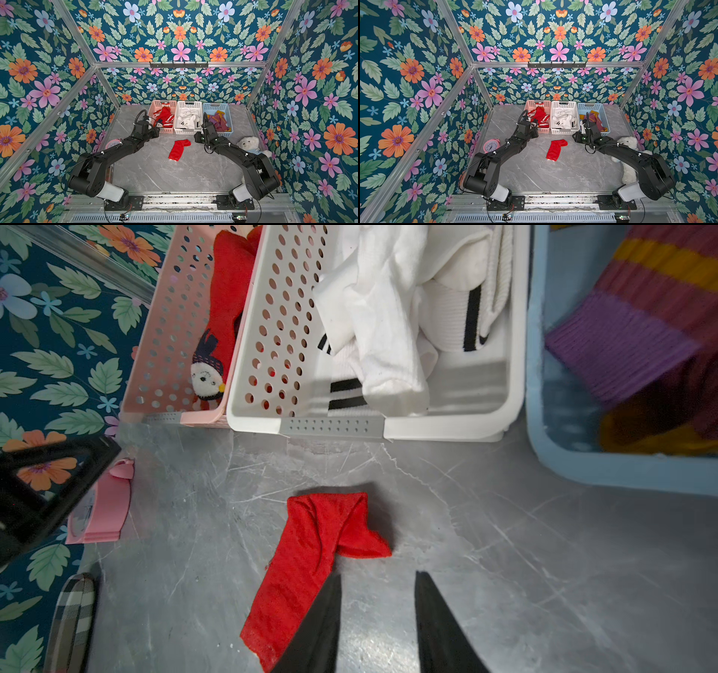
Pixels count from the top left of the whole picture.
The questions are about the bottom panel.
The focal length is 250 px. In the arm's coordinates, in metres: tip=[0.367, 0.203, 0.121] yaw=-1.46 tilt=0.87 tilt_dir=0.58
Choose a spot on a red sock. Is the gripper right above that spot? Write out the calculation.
Red sock: at (318, 547)
Going straight down, the gripper lands at: (441, 554)
Error right in the image ≈ -0.101 m
Error up in the image ≈ 0.002 m
Image right, in the arm's axes = (cos(yaw), sin(yaw)) = (cos(-1.46), sin(-1.46)) = (0.111, -0.994)
Image up, in the arm's axes = (-sin(yaw), cos(yaw)) = (0.994, 0.111)
Move = error right × image right + error up × image up = -0.101 × (0.111, -0.994) + 0.002 × (0.994, 0.111) = (-0.009, 0.101) m
Goal = tip + move = (0.367, 0.203) + (-0.009, 0.101) = (0.358, 0.304) m
Length of the move = √((-0.009)² + 0.101²) = 0.101 m
Lined up (within 0.02 m)? 0.101 ≥ 0.02, so no
